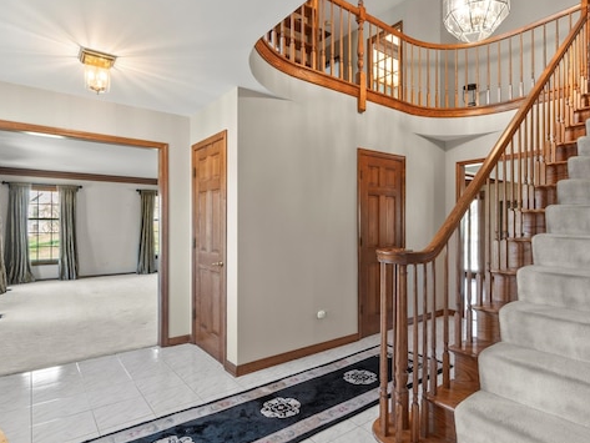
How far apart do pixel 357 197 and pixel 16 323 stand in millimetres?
4802

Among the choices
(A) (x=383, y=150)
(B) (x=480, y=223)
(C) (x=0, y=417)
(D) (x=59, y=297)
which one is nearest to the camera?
(B) (x=480, y=223)

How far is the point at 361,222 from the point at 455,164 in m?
1.97

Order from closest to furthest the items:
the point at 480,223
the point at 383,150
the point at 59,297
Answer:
1. the point at 480,223
2. the point at 383,150
3. the point at 59,297

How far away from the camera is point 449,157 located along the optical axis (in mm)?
5080

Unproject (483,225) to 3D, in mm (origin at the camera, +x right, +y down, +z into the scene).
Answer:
(1156, 24, 2184)

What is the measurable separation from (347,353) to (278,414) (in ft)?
4.26

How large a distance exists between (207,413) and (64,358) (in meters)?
2.05

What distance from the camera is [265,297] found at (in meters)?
3.34

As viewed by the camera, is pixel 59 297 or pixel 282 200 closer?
pixel 282 200

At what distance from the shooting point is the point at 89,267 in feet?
31.8

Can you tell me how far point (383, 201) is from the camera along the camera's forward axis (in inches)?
171

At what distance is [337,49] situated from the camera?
6.95 metres

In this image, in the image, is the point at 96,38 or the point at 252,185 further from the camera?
the point at 252,185

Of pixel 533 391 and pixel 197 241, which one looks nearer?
pixel 533 391

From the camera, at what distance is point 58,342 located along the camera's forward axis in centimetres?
428

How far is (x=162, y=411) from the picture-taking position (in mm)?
2631

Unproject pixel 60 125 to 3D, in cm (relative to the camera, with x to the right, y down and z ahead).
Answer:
(-216, -88, 355)

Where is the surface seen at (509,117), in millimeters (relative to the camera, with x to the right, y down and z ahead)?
(2641, -1268, 4389)

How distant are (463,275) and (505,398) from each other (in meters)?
0.66

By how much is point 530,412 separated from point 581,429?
0.20 m

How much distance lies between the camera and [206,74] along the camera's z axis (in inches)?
119

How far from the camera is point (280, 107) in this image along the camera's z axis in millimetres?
3474
